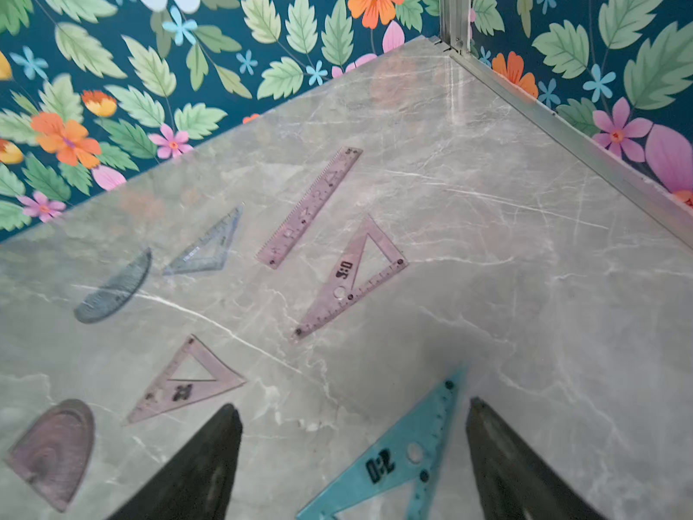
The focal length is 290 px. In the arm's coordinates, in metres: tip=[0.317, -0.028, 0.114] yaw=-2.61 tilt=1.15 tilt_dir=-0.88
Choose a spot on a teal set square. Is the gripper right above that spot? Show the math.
Teal set square: pixel (433, 418)
Where the gripper would land: (402, 453)
Error right in the image: about 0.021 m
Error up in the image: about 0.016 m
Image right, in the arm's axes = (cos(yaw), sin(yaw)) = (cos(-2.61), sin(-2.61)) = (-0.862, -0.507)
Image up, in the arm's axes = (-sin(yaw), cos(yaw)) = (0.507, -0.862)
Move = error right * image right + error up * image up = 0.021 * (-0.862, -0.507) + 0.016 * (0.507, -0.862) = (-0.010, -0.024) m
Goal = tip + move = (0.317, -0.028) + (-0.010, -0.024) = (0.307, -0.052) m
Length of the move = sqrt((-0.010)^2 + (-0.024)^2) = 0.026 m
Lined up (within 0.02 m)? 0.026 >= 0.02, so no
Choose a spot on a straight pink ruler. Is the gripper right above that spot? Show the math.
Straight pink ruler: pixel (307, 209)
Where the gripper would land: (402, 453)
Error right in the image: about -0.075 m
Error up in the image: about 0.204 m
Image right, in the arm's axes = (cos(yaw), sin(yaw)) = (cos(-2.61), sin(-2.61)) = (-0.862, -0.507)
Image up, in the arm's axes = (-sin(yaw), cos(yaw)) = (0.507, -0.862)
Move = error right * image right + error up * image up = -0.075 * (-0.862, -0.507) + 0.204 * (0.507, -0.862) = (0.168, -0.138) m
Goal = tip + move = (0.317, -0.028) + (0.168, -0.138) = (0.485, -0.166) m
Length of the move = sqrt(0.168^2 + (-0.138)^2) = 0.217 m
Lined up (within 0.02 m)? 0.217 >= 0.02, so no
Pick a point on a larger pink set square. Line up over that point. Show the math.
Larger pink set square: pixel (341, 281)
Where the gripper would land: (402, 453)
Error right in the image: about -0.037 m
Error up in the image: about 0.116 m
Image right, in the arm's axes = (cos(yaw), sin(yaw)) = (cos(-2.61), sin(-2.61)) = (-0.862, -0.507)
Image up, in the arm's axes = (-sin(yaw), cos(yaw)) = (0.507, -0.862)
Move = error right * image right + error up * image up = -0.037 * (-0.862, -0.507) + 0.116 * (0.507, -0.862) = (0.091, -0.081) m
Goal = tip + move = (0.317, -0.028) + (0.091, -0.081) = (0.408, -0.109) m
Length of the move = sqrt(0.091^2 + (-0.081)^2) = 0.122 m
Lined up before moving (within 0.02 m)? 0.122 >= 0.02, so no
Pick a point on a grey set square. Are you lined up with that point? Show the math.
Grey set square: pixel (197, 264)
Where the gripper would land: (402, 453)
Error right in the image: about -0.202 m
Error up in the image: about 0.165 m
Image right, in the arm's axes = (cos(yaw), sin(yaw)) = (cos(-2.61), sin(-2.61)) = (-0.862, -0.507)
Image up, in the arm's axes = (-sin(yaw), cos(yaw)) = (0.507, -0.862)
Move = error right * image right + error up * image up = -0.202 * (-0.862, -0.507) + 0.165 * (0.507, -0.862) = (0.258, -0.040) m
Goal = tip + move = (0.317, -0.028) + (0.258, -0.040) = (0.575, -0.068) m
Length of the move = sqrt(0.258^2 + (-0.040)^2) = 0.261 m
Lined up (within 0.02 m)? 0.261 >= 0.02, so no
